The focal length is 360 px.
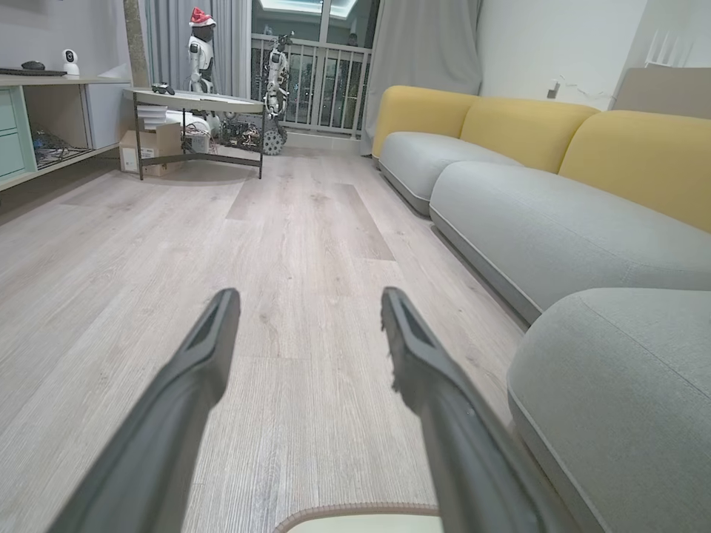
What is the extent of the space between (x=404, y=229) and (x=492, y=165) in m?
0.485

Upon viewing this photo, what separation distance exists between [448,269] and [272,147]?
225.1cm

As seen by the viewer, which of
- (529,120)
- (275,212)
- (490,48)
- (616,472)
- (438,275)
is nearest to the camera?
(616,472)

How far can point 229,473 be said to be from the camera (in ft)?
1.941

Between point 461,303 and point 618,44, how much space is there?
183.0cm

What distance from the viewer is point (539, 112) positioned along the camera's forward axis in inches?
81.10

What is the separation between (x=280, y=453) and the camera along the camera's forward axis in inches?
25.22

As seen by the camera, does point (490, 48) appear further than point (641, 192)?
Yes

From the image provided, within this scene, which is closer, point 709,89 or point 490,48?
point 709,89

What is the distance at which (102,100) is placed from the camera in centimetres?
169.6

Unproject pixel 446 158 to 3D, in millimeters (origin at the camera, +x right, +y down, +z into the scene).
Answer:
(461, -554, 1891)

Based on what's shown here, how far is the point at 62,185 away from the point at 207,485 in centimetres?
186.3

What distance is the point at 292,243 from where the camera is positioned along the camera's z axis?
4.808 ft

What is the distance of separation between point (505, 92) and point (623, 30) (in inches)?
42.46

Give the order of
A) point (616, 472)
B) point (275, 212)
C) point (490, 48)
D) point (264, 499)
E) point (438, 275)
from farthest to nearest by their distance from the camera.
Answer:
point (490, 48) → point (275, 212) → point (438, 275) → point (264, 499) → point (616, 472)

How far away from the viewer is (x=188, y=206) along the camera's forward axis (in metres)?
1.670

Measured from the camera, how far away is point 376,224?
184.6 cm

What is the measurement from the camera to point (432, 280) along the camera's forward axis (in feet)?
4.507

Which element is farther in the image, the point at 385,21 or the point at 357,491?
the point at 385,21

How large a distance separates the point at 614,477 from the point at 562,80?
8.464 ft

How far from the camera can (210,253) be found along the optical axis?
128.2 cm

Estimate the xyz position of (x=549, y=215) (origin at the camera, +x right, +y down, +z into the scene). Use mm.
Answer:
(564, -150, 1111)

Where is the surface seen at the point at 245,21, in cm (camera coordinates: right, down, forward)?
(-101.4, -227.2, 316.9)
